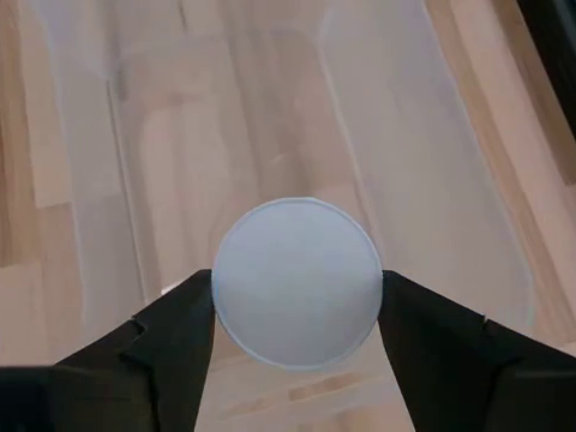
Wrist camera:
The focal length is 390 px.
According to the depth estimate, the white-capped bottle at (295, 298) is 4 inches from the camera.
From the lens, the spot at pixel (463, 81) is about 9 inches away.
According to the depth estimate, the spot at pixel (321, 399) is 7 inches from the camera.
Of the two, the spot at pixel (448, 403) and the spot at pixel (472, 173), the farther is the spot at pixel (472, 173).
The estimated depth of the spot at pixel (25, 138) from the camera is 8 inches.
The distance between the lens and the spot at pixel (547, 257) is 8 inches.
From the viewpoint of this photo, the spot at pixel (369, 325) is 4 inches away.
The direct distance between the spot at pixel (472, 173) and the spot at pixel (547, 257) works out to 2 inches.
